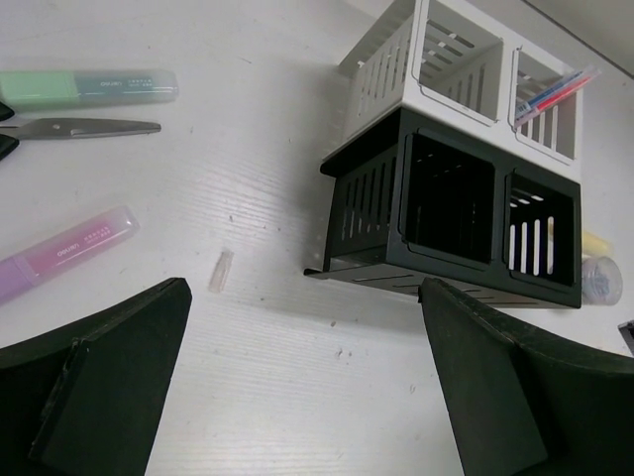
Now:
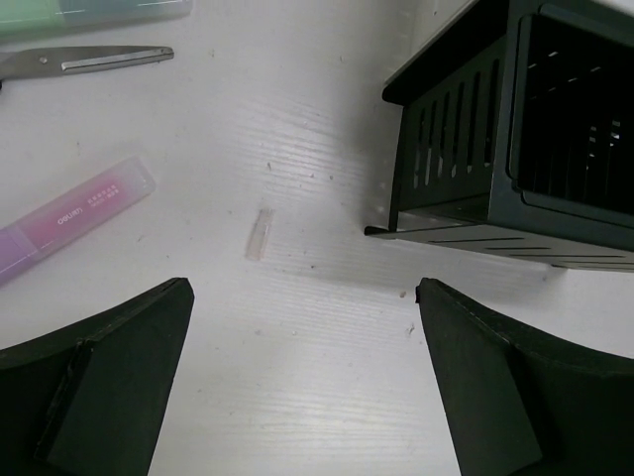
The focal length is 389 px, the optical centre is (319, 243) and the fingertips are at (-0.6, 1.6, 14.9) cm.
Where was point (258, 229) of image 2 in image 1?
[219, 267]
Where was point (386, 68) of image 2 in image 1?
[323, 149]
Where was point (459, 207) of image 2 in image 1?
[371, 254]
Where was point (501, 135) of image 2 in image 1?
[395, 206]
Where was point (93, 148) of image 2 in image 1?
[89, 196]
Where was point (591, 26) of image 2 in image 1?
[450, 142]
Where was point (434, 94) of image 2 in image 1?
[357, 173]
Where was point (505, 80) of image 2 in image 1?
[397, 172]
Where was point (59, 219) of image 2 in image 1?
[59, 252]
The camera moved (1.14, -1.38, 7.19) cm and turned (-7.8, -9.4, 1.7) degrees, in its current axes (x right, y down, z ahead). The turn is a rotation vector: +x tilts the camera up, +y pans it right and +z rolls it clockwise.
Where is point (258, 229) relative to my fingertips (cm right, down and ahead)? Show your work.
Match in image 1: (219, 267)
Lens distortion: small
Without the rotation = (219, 267) rotated by (7.8, 9.4, -1.7) degrees = (285, 216)
Shift in x = 285 − 258 = 27 px
Pixels from centre = 285 − 319 = -34 px
Depth = (focal length × move right − pixels from centre × move ahead) / shift = (389 × 1.14 − (-34) × 7.19) / 27 = (443.46 − (-244.46)) / 27 = 687.92 / 27 = 25.5 cm
Right of the camera = (x − centre x) × depth / focal length = (258 − 319) × 25.5 / 389 = -4.0 cm
Down from the camera = (y − centre y) × depth / focal length = (229 − 243) × 25.5 / 389 = -0.9 cm
Offset = (right, down, depth) − fingertips = (-4.0, -0.9, 25.5) − (-0.6, 1.6, 14.9) = (-3.4, -2.5, 10.6) cm
Between the fingers? no
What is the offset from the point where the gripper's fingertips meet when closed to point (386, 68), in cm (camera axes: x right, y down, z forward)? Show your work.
Match in image 1: (323, 149)
Lens distortion: small
Without the rotation = (323, 149) rotated by (7.8, 9.4, -1.7) degrees = (385, 88)
Shift in y = 88 − 68 = 20 px
Pixels from centre = 88 − 243 = -155 px
Depth = (focal length × move down − pixels from centre × move ahead) / shift = (389 × (-1.38) − (-155) × 7.19) / 20 = (-536.82 − (-1114.45)) / 20 = 577.63 / 20 = 28.9 cm
Right of the camera = (x − centre x) × depth / focal length = (386 − 319) × 28.9 / 389 = 5.0 cm
Down from the camera = (y − centre y) × depth / focal length = (68 − 243) × 28.9 / 389 = -13.0 cm
Offset = (right, down, depth) − fingertips = (5.0, -13.0, 28.9) − (-0.6, 1.6, 14.9) = (5.6, -14.6, 14.0) cm
Between the fingers? no
